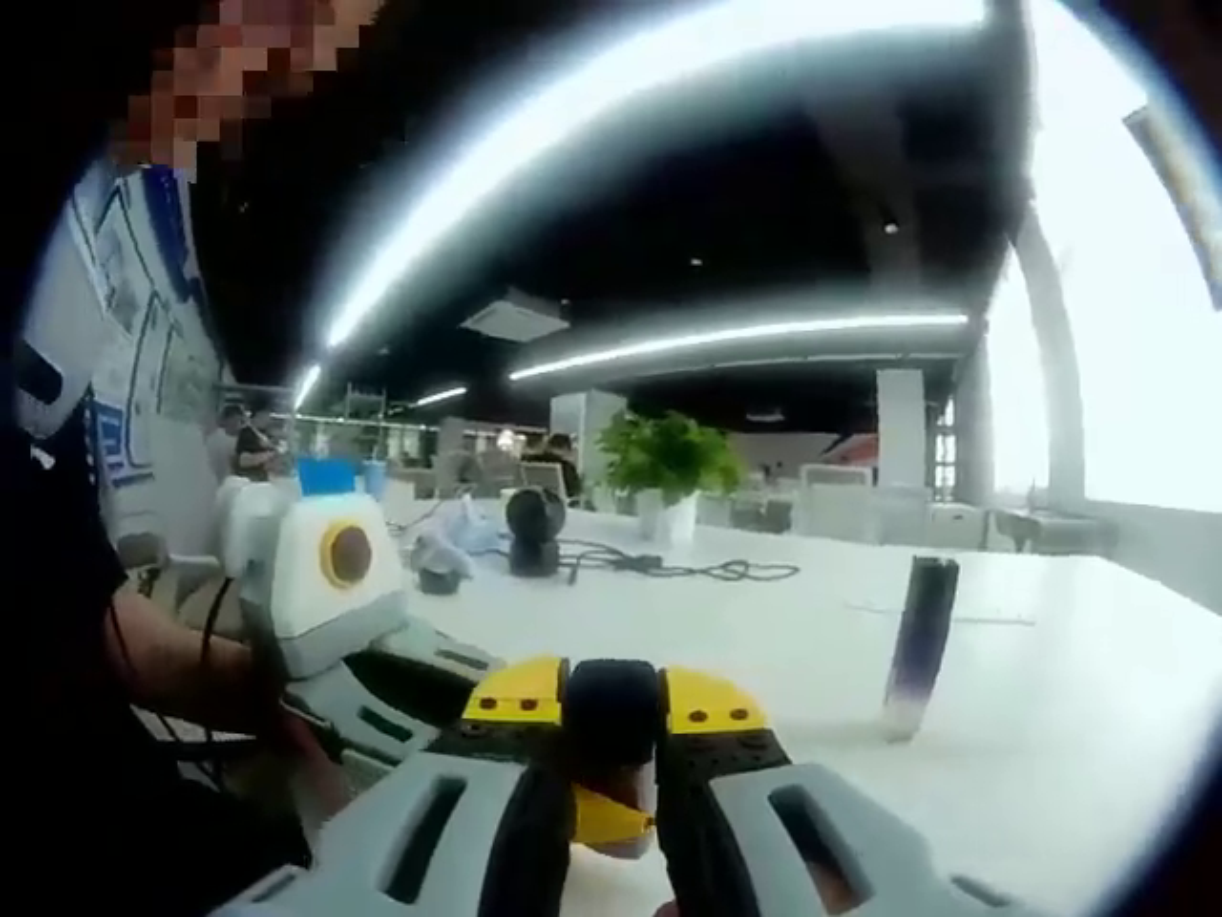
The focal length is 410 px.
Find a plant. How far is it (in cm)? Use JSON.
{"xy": [676, 457], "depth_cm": 89.2}
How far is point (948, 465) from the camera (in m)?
4.037
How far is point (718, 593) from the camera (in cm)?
55.4
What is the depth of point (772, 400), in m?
4.860
